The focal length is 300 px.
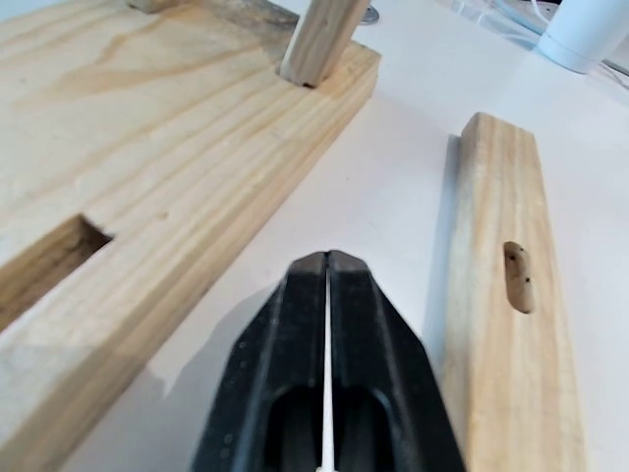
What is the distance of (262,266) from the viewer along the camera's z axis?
0.381 feet

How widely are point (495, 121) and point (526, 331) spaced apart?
0.13 m

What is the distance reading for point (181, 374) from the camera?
0.09m

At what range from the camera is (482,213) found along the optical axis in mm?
130

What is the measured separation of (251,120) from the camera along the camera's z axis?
0.12 metres

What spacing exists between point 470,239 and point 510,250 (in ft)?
0.06

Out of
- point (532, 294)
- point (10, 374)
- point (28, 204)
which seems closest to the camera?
point (10, 374)

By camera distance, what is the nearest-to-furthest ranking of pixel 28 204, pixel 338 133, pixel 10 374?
pixel 10 374, pixel 28 204, pixel 338 133

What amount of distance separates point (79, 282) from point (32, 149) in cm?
5.2

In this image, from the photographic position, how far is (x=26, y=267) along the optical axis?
2.98 inches

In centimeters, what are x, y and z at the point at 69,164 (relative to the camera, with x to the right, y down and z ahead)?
(-7.6, -2.6, 9.1)

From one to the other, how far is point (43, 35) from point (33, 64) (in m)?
0.02

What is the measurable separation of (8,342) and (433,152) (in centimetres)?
19.8

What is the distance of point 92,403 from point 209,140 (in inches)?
3.50

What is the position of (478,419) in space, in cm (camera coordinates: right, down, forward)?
(4.4, 4.7, 8.3)

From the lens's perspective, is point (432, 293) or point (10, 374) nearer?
point (10, 374)

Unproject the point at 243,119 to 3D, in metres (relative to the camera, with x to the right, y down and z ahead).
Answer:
(-0.031, -0.054, 0.122)

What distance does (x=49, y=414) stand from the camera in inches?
2.45

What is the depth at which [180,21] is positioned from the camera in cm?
15.3

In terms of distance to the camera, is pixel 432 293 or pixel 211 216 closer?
pixel 211 216

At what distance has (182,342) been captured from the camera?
9.5cm

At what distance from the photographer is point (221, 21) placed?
163 mm

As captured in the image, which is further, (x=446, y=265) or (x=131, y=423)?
(x=446, y=265)
